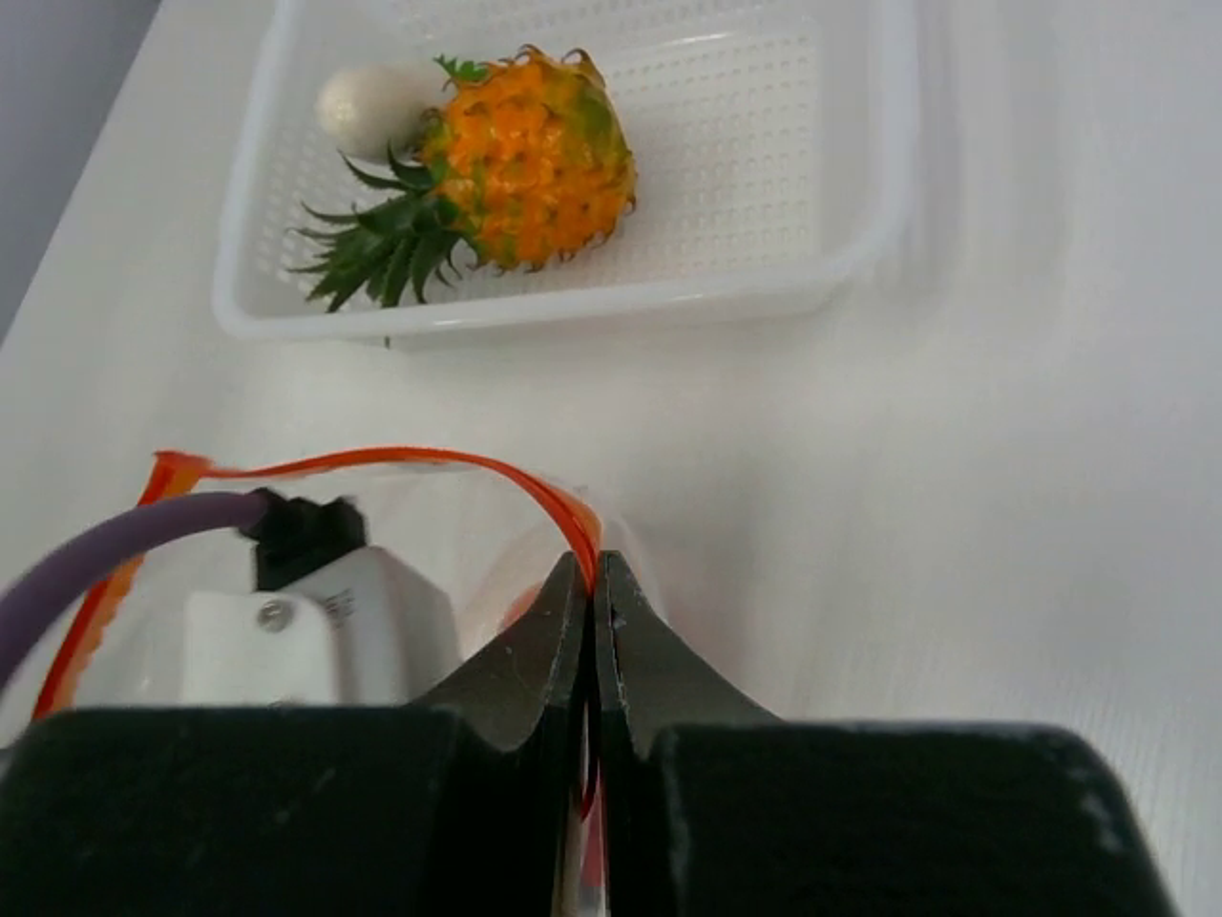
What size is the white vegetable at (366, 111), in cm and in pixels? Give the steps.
True size ≈ 5.2 cm
Edges: (315, 107), (420, 117)
Size in the image = √((420 - 315)² + (117 - 107)²) = 105 px
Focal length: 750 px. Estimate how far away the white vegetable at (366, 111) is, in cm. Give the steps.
Distance from the camera = focal length × true size / size in the image = 750 × 5.2 / 105 = 37.1 cm
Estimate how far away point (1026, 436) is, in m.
0.343
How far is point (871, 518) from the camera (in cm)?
35.5
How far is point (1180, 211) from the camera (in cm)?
34.7
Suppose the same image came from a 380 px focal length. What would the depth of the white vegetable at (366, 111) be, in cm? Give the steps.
Distance from the camera = focal length × true size / size in the image = 380 × 5.2 / 105 = 18.8 cm
